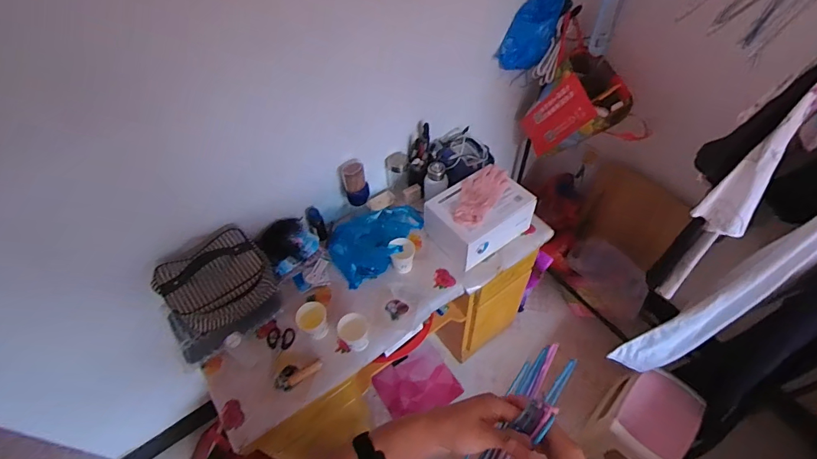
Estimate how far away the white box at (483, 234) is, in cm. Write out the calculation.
Edges: (436, 244), (521, 186)
Real span ≈ 29.2 cm
Span in pixels = √((521 − 436)² + (244 − 186)²) = 103 px
Focal length ≈ 410 px
Distance = focal length × real span ÷ span in pixels = 410 × 29.2 ÷ 103 = 116.2 cm
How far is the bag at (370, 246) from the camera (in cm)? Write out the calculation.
Edges: (331, 262), (421, 212)
Real span ≈ 28.5 cm
Span in pixels = √((421 − 331)² + (262 − 212)²) = 103 px
Distance = focal length × real span ÷ span in pixels = 410 × 28.5 ÷ 103 = 113.4 cm
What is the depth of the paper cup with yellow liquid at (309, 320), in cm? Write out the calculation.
Edges: (313, 301), (314, 339)
Real span ≈ 9.4 cm
Span in pixels = √((314 − 313)² + (339 − 301)²) = 38 px
Distance = focal length × real span ÷ span in pixels = 410 × 9.4 ÷ 38 = 101.4 cm
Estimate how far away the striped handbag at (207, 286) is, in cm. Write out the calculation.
Edges: (170, 312), (267, 256)
Real span ≈ 26.8 cm
Span in pixels = √((267 − 170)² + (312 − 256)²) = 112 px
Distance = focal length × real span ÷ span in pixels = 410 × 26.8 ÷ 112 = 98.1 cm
